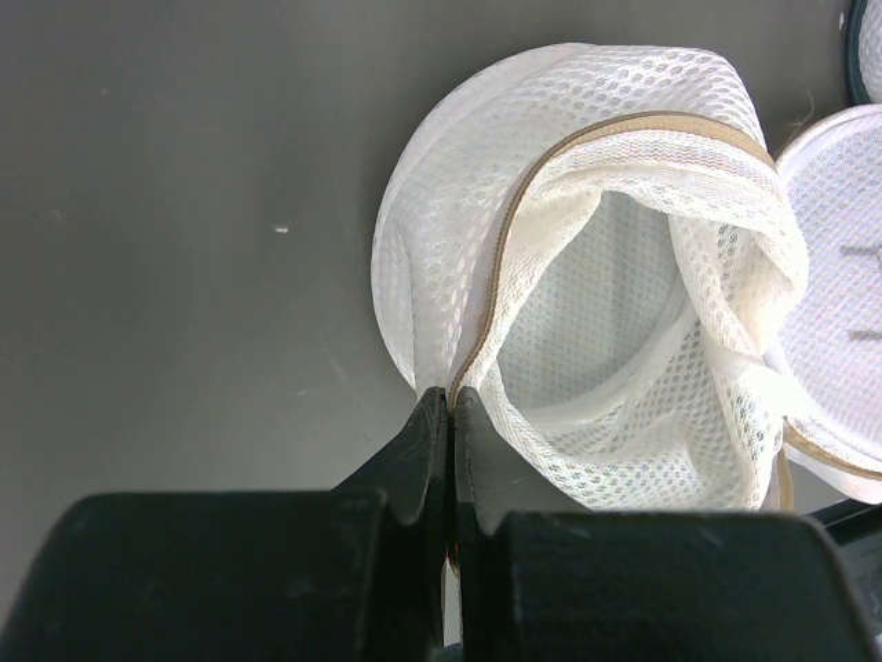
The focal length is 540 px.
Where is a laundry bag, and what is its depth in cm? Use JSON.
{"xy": [828, 345], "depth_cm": 24.0}
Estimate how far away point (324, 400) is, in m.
0.22
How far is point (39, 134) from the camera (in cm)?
16.1
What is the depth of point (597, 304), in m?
0.23
